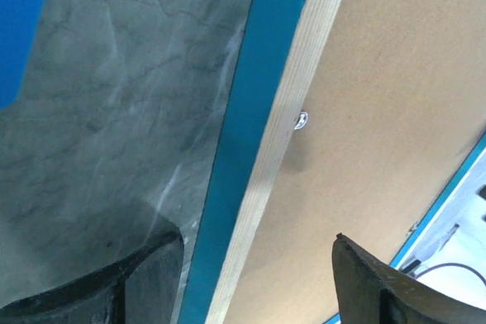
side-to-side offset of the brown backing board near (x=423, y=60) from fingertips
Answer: 0.088 m to the right
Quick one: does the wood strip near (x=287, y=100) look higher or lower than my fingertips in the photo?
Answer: higher
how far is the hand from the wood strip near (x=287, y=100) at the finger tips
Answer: about 0.059 m
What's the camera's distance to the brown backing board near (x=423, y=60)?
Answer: about 0.191 m
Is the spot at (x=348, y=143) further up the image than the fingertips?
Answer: yes
